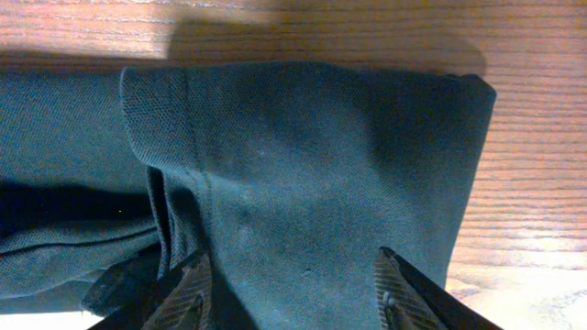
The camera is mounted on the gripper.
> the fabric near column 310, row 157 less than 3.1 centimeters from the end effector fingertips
Nope
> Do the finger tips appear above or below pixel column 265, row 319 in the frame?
Above
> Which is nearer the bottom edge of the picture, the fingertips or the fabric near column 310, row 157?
The fingertips
